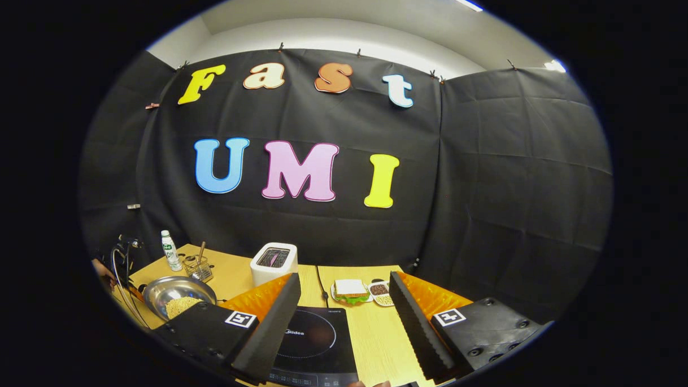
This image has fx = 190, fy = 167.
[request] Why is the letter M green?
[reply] It isn't green; it's pinkish purple.
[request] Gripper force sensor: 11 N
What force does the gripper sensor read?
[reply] The gripper force sensor reads 11 N.
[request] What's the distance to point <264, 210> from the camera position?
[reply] Close to 34.1 inches.
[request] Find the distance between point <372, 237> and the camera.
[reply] Approximately 38.3 inches.
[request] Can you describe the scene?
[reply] A fisheye view shows two gripper jaws over a light wooden table, with a black cloth backdrop bearing large colorful letters. On the table are a metal bowl, a bottle, a glass container, a white appliance, a black cooktop and what looks like a sandwich.
